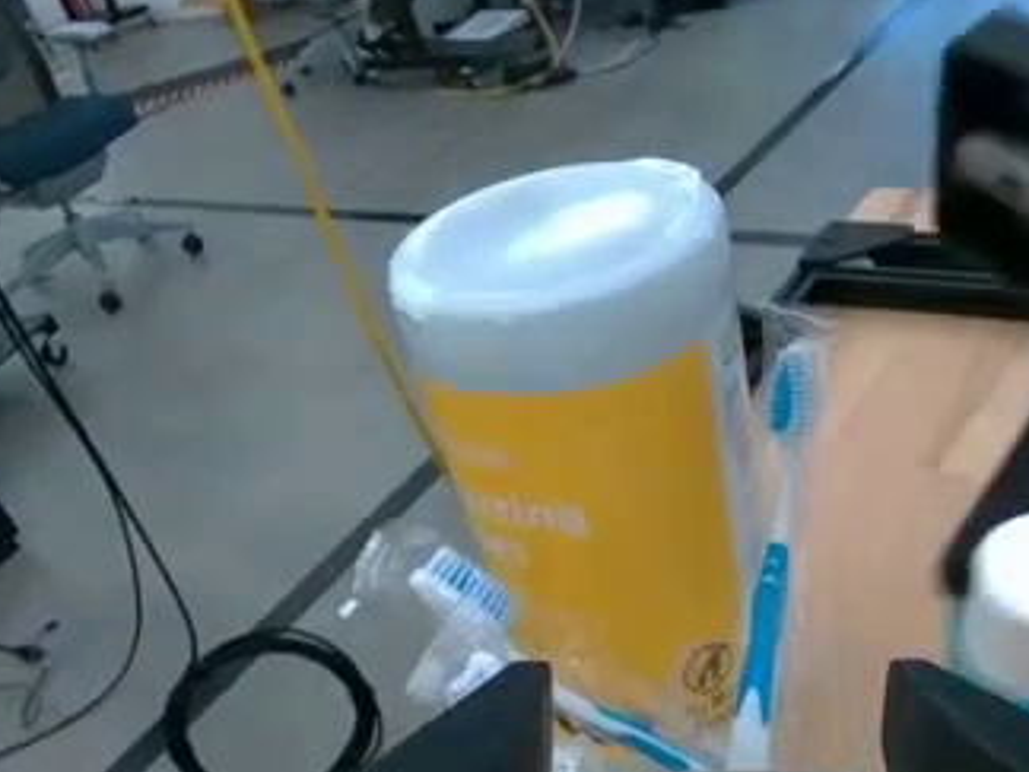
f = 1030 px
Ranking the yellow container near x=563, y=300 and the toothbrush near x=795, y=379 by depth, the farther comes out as the toothbrush.
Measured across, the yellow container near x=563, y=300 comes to 0.098 metres.
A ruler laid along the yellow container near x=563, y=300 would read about 0.181 metres.
